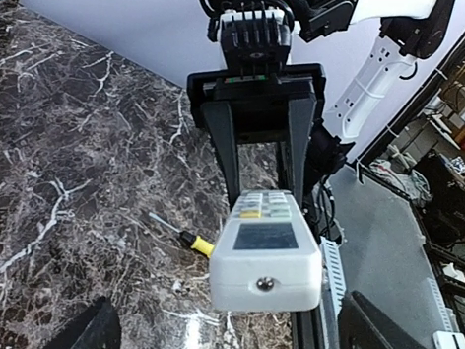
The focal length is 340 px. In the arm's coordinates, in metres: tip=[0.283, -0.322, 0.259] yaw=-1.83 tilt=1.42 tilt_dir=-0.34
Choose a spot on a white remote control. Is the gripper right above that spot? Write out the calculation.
White remote control: pixel (266, 258)
Where the gripper would land: (230, 313)
Error right in the picture ≈ 0.002 m
Error up in the picture ≈ 0.011 m
Picture right, in the arm's axes = (cos(yaw), sin(yaw)) = (cos(-1.83), sin(-1.83)) = (-0.256, -0.967)
Picture up, in the arm's axes = (-sin(yaw), cos(yaw)) = (0.967, -0.256)
Move = error right * picture right + error up * picture up = 0.002 * (-0.256, -0.967) + 0.011 * (0.967, -0.256) = (0.010, -0.005) m
Target = tip + move = (0.283, -0.322) + (0.010, -0.005) = (0.293, -0.327) m
Length of the move = sqrt(0.010^2 + (-0.005)^2) = 0.011 m
Lined up (within 0.02 m)? 0.011 < 0.02, so yes
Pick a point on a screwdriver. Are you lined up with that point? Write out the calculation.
Screwdriver: pixel (189, 241)
Where the gripper would land: (230, 313)
Error right in the picture ≈ 0.081 m (measured parallel to the ground, though from here the point appears left of the landing spot)
Error up in the picture ≈ 0.222 m
Picture right, in the arm's axes = (cos(yaw), sin(yaw)) = (cos(-1.83), sin(-1.83)) = (-0.256, -0.967)
Picture up, in the arm's axes = (-sin(yaw), cos(yaw)) = (0.967, -0.256)
Move = error right * picture right + error up * picture up = 0.081 * (-0.256, -0.967) + 0.222 * (0.967, -0.256) = (0.194, -0.135) m
Target = tip + move = (0.283, -0.322) + (0.194, -0.135) = (0.477, -0.457) m
Length of the move = sqrt(0.194^2 + (-0.135)^2) = 0.236 m
Lined up (within 0.02 m)? 0.236 >= 0.02, so no
